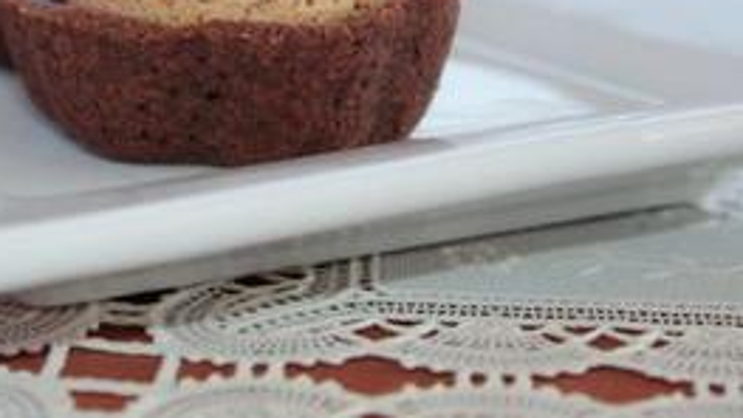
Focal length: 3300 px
(1) How far does the camera sit from the pastry cup near 230,74, in m? Digits only.
Solution: 0.485
